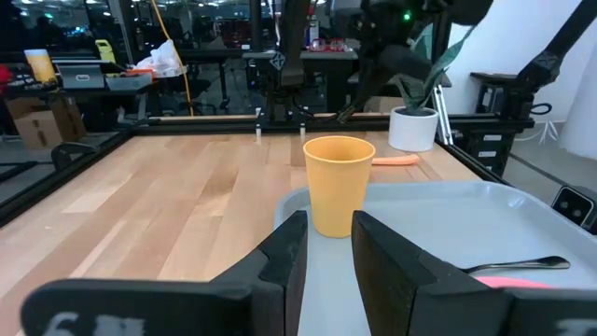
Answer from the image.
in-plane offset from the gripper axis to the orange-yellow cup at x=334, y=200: 1.1 in right, 3.8 in down
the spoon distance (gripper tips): 14.5 in
